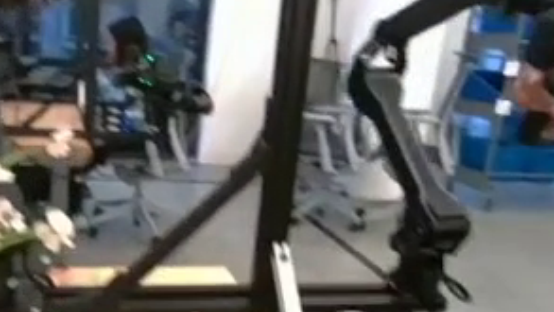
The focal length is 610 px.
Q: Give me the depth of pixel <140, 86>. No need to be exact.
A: 222 centimeters
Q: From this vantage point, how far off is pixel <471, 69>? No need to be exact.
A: 528 centimeters
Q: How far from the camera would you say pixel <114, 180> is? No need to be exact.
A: 401 centimeters
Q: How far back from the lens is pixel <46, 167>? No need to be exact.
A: 191 centimeters
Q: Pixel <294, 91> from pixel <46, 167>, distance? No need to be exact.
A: 137 centimeters
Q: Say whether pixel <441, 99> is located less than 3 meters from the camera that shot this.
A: no
